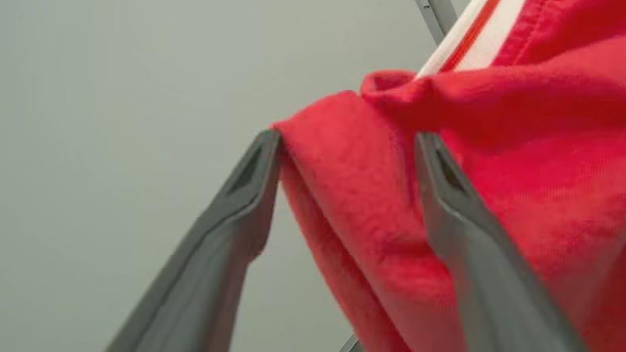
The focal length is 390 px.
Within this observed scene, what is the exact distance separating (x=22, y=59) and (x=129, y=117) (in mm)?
119

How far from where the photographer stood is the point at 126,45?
18.07 inches

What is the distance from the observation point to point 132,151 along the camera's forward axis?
19.20 inches

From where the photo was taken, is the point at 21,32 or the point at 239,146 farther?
the point at 239,146

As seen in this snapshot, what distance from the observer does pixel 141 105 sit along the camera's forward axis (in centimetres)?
48.3

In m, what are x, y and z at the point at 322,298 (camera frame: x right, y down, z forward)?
(0.018, 0.214, 0.702)

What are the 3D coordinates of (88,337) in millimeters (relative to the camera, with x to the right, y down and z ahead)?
(-273, 197, 498)

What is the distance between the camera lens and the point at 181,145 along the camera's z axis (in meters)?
0.52

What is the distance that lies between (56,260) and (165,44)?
0.28 m

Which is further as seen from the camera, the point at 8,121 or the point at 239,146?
the point at 239,146

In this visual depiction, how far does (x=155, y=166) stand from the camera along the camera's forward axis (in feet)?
1.66

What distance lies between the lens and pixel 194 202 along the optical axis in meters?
0.54

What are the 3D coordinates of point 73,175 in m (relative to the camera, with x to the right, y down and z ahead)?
(-0.271, -0.001, 0.457)

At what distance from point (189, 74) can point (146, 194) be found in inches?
6.40

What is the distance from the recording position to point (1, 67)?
1.308 feet

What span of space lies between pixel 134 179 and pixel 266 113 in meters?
0.20

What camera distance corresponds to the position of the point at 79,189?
0.46 m

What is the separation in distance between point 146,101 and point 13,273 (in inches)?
9.35

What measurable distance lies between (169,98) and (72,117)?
109 millimetres

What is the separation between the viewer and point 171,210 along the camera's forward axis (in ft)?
1.74
